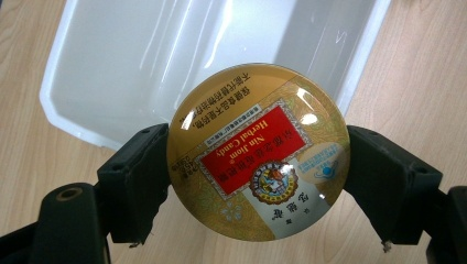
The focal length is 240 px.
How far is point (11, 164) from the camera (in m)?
0.303
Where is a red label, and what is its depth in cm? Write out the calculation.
Pixel: (264, 143)
Edges: (214, 178), (292, 124)
Apparent size = √((292 − 214)² + (178 − 124)²) = 95 px
Physical size ≈ 3.5 cm
Distance = focal length × physical size ÷ apparent size = 240 × 3.5 ÷ 95 = 8.8 cm
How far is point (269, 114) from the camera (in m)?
0.085
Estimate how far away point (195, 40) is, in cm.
26.7
